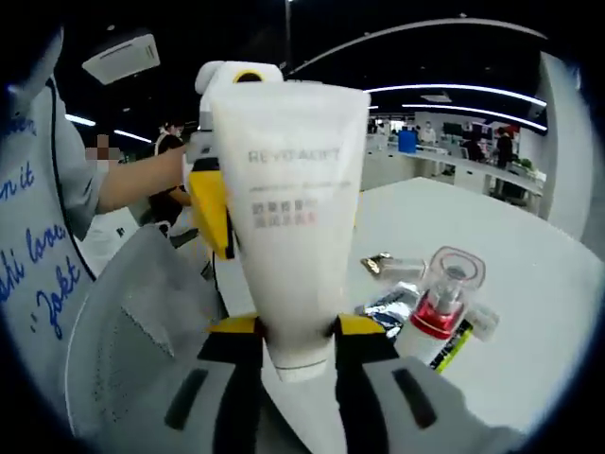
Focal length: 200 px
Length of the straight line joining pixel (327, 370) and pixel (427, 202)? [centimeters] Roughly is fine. 67 cm.
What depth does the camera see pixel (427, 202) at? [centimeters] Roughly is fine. 62 cm.
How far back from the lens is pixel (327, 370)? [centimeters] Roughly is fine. 18 cm.
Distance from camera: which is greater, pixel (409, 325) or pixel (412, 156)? Pixel (412, 156).
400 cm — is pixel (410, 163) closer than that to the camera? Yes.
